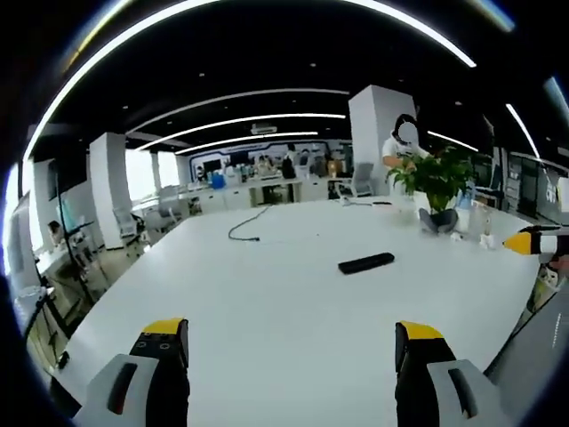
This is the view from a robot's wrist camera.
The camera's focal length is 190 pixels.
**Relative to the camera, is the point at (221, 197) nearer than the table at pixel (267, 302)?
Options: Yes | No**
No

**Distance from camera: which is greater, the point at (259, 315) or the remote at pixel (365, 262)?
Options: the point at (259, 315) | the remote at pixel (365, 262)**
the remote at pixel (365, 262)

**How far from the camera would you say the point at (378, 94) is?
Options: 5404 mm | 2417 mm | 8080 mm | 3614 mm**
2417 mm

**How much distance separates the camera from the point at (384, 376)?
Options: 259 mm | 163 mm | 64 mm | 102 mm**
163 mm

**Measured from the camera, is the point at (269, 129) farther than the point at (357, 144)?
Options: Yes | No**
Yes

**What distance separates the point at (374, 205) from the camera?
Options: 243 mm | 984 mm | 1977 mm | 489 mm**
984 mm

**From the table at pixel (267, 302), how far is the remote at pixel (365, 262)?
Options: 119 mm | 57 mm | 28 mm | 245 mm**
245 mm

